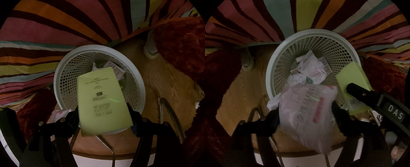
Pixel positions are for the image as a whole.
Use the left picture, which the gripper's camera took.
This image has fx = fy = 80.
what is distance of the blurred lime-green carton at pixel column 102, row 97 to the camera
Around 9.3 centimeters.

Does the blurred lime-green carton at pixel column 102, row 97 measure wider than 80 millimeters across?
No.

